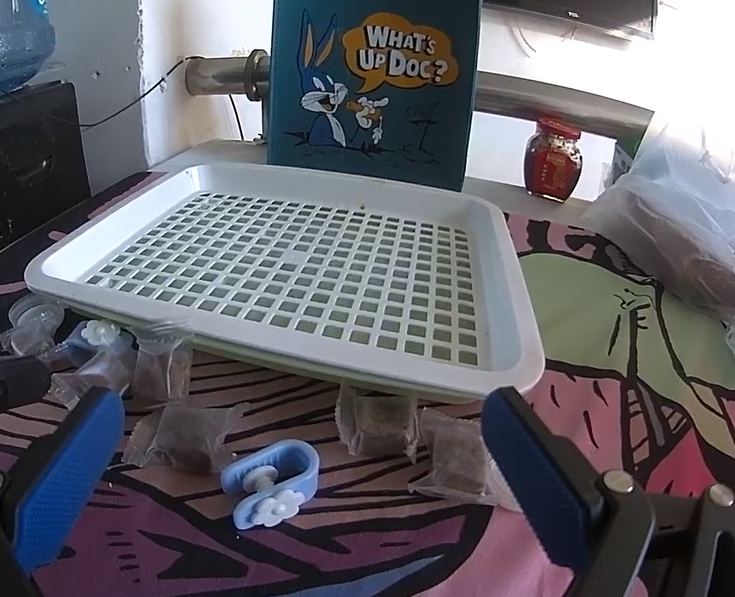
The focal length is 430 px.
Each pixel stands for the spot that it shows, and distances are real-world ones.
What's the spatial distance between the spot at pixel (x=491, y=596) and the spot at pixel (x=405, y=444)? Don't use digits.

Eight centimetres.

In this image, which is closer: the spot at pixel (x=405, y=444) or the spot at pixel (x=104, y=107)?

The spot at pixel (x=405, y=444).

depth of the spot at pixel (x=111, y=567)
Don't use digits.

Twelve centimetres.

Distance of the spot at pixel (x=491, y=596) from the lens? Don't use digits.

Thirteen centimetres.

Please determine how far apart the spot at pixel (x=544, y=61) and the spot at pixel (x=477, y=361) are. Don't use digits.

One hundred fifty-six centimetres.

